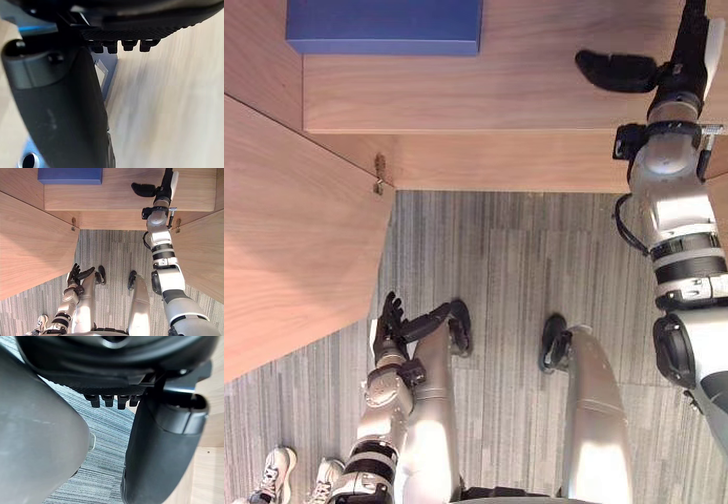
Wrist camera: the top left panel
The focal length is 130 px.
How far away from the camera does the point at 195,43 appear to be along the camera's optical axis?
16.0cm

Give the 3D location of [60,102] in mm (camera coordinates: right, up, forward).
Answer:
(-20, -7, 55)

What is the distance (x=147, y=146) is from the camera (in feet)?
0.55

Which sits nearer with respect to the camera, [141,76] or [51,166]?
[51,166]

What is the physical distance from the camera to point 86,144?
2.80 inches

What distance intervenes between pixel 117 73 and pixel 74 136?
0.15m

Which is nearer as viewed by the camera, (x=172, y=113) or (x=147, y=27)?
(x=147, y=27)

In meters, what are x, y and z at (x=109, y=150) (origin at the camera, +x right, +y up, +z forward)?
(-0.002, -0.045, 0.092)

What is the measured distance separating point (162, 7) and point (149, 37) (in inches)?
1.13

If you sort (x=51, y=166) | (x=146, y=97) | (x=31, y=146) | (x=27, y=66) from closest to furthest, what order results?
(x=27, y=66) < (x=51, y=166) < (x=31, y=146) < (x=146, y=97)

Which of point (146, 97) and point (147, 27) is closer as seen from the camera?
point (147, 27)

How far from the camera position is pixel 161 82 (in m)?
0.17

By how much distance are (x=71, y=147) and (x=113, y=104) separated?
5.44 inches

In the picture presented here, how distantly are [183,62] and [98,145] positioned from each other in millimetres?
146

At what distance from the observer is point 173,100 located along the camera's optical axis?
0.529 ft

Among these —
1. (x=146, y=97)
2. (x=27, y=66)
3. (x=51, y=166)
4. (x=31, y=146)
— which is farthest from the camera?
(x=146, y=97)

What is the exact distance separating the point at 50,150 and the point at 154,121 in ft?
0.43

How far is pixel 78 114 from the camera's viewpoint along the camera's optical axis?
6.3 cm

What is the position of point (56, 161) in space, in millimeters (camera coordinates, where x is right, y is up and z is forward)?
(-28, -39, 72)

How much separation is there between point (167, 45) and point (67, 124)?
16.7cm

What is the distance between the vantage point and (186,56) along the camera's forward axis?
0.535ft

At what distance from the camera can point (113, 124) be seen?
0.20m

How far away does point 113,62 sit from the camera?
0.21 metres
